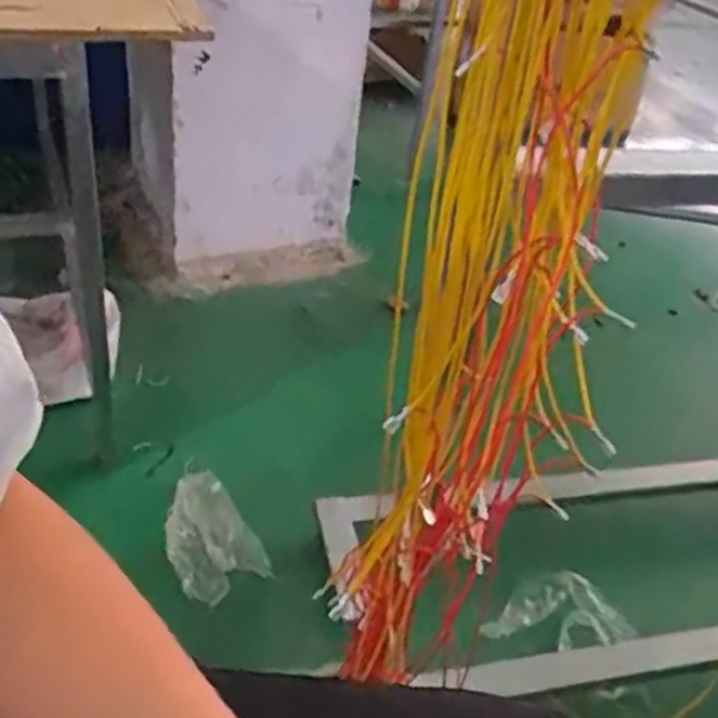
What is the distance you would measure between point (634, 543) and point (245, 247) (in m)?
0.960

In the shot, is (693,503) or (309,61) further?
(309,61)

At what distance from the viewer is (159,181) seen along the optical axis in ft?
5.436

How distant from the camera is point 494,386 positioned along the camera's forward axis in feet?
1.758

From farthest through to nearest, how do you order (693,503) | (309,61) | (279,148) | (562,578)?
(279,148) → (309,61) → (693,503) → (562,578)

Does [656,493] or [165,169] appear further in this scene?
[165,169]

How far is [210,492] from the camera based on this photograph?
1.309 metres

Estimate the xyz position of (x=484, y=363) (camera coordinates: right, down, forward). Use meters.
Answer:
(0.079, 0.003, 0.526)

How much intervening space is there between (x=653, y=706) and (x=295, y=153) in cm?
114.8

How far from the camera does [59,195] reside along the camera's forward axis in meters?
1.035

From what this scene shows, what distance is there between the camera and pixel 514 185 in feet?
1.432

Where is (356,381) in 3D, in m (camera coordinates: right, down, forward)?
(-0.004, 0.041, 1.499)

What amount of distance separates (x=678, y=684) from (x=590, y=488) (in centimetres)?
33.8

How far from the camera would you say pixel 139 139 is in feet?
5.472

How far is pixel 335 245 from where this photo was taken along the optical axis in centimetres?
170.0

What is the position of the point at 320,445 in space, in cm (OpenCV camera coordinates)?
(-7.0, 15.6, 151.8)

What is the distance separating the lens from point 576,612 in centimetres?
115.6

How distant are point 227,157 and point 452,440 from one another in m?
1.273

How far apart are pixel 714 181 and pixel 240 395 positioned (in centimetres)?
109.0

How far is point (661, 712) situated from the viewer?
3.400 feet

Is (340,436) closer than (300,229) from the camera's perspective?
Yes

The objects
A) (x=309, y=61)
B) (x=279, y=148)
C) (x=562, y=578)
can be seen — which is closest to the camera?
(x=562, y=578)

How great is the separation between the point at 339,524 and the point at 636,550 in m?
0.501
